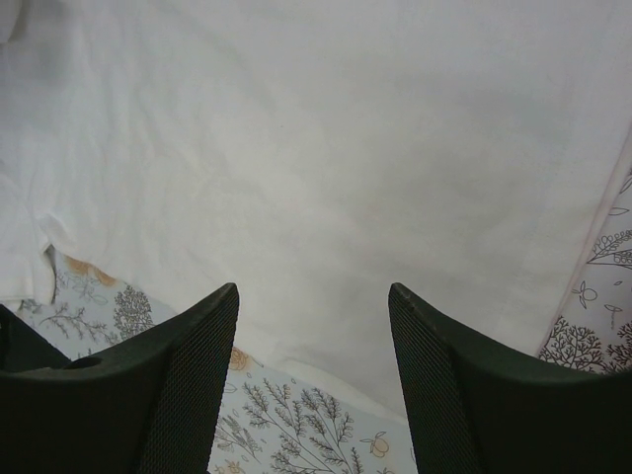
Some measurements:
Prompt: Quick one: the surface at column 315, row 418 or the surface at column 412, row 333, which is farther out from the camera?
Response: The surface at column 315, row 418.

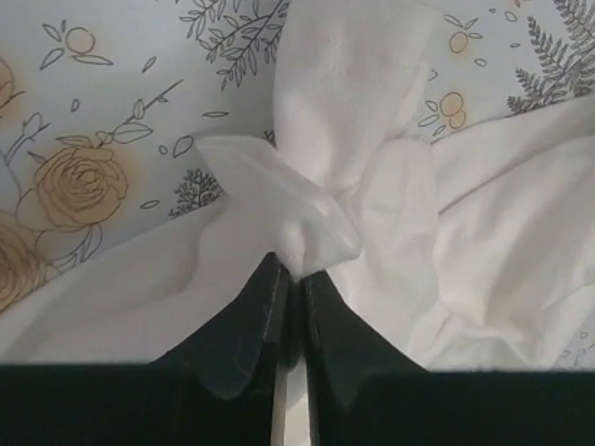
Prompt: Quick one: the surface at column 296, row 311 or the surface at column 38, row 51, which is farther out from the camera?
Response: The surface at column 38, row 51.

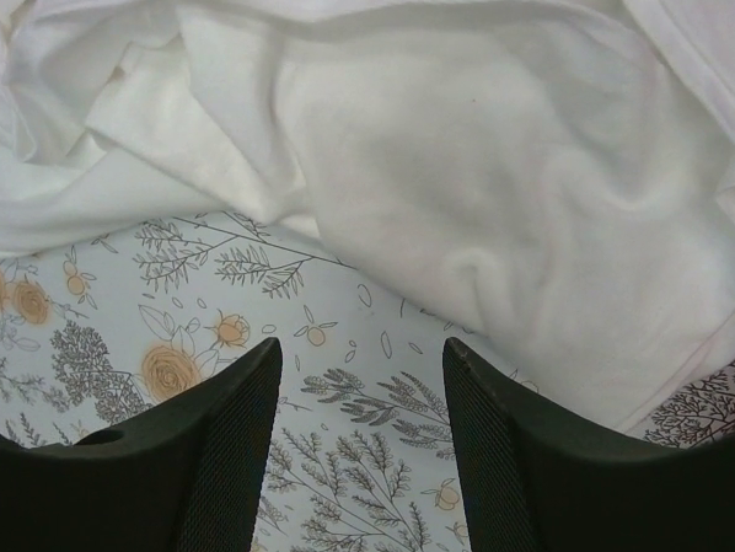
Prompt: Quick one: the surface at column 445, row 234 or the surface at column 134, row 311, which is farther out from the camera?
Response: The surface at column 134, row 311.

